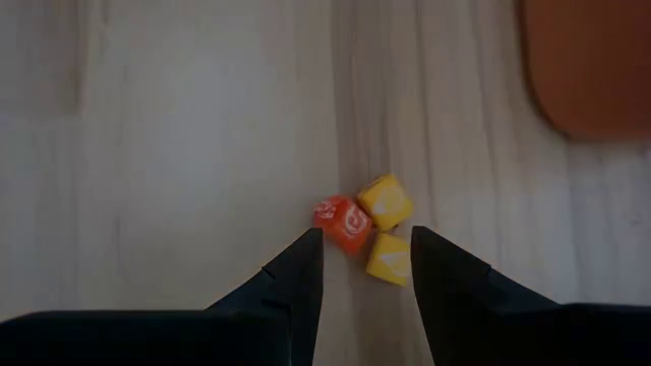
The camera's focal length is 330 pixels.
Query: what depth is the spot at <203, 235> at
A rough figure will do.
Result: It's 14 cm away.
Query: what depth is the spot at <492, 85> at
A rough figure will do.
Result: It's 19 cm away.
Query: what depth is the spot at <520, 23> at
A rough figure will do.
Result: It's 20 cm away.
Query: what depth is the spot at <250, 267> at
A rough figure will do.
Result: It's 14 cm away.
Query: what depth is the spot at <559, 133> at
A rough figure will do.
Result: It's 20 cm away.
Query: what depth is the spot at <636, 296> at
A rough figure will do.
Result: It's 20 cm away.
